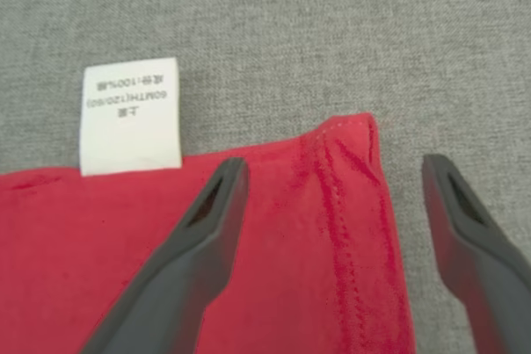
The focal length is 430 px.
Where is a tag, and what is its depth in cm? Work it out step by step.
Position in the image: (128, 111)
Endpoints: (126, 62), (131, 170)
Size in the image = √((131 − 126)² + (170 − 62)²) = 108 px
Actual size ≈ 3.1 cm
Depth = focal length × actual size / size in the image = 430 × 3.1 / 108 = 12.3 cm
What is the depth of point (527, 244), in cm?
12.1
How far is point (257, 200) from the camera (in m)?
0.120
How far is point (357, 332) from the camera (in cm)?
10.8
